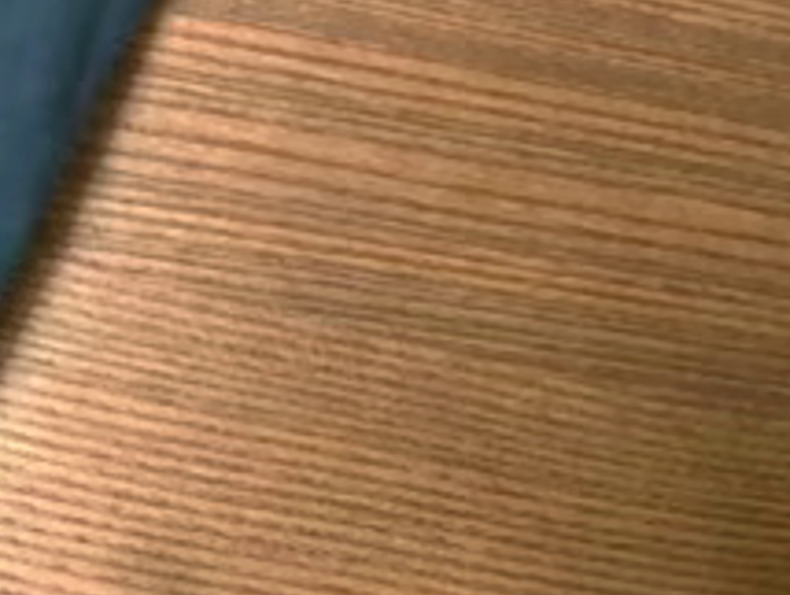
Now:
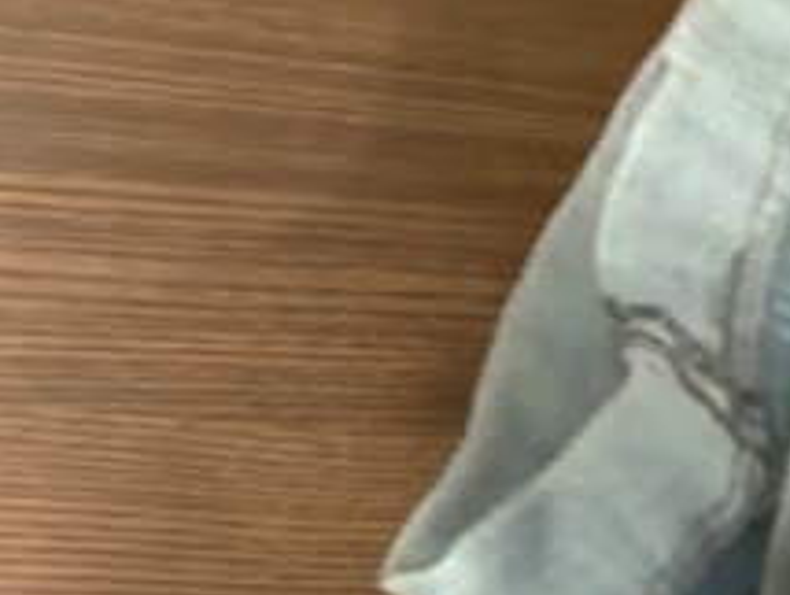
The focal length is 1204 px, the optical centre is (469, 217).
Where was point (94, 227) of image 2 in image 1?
[371, 108]
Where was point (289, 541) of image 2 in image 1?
[573, 523]
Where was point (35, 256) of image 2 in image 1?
[300, 134]
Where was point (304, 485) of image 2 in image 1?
[596, 456]
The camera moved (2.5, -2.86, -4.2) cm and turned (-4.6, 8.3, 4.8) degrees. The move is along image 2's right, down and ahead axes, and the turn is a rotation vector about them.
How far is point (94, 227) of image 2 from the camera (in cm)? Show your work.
Match in image 1: (371, 108)
Lens distortion: small
Corrected for the turn = (371, 108) rotated by (4.6, -8.3, -4.8) degrees = (177, 22)
Shift in y = 22 - 227 = -205 px
Pixels from centre = 22 - 217 = -195 px
Depth = (focal length * move down - pixels from centre * move ahead) / shift = (1204 * (-2.86) - (-195) * (-4.2)) / (-205) = (-3443.44 - 819) / (-205) = -4262.44 / (-205) = 20.8 cm
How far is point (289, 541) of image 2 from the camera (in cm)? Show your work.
Match in image 1: (573, 523)
Lens distortion: small
Corrected for the turn = (573, 523) rotated by (4.6, -8.3, -4.8) degrees = (419, 419)
Shift in x = 419 - 289 = 130 px
Pixels from centre = 419 - 469 = -50 px
Depth = (focal length * move right - pixels from centre * move ahead) / shift = (1204 * 2.5 - (-50) * (-4.2)) / 130 = (3010 - 210) / 130 = 2800 / 130 = 21.5 cm
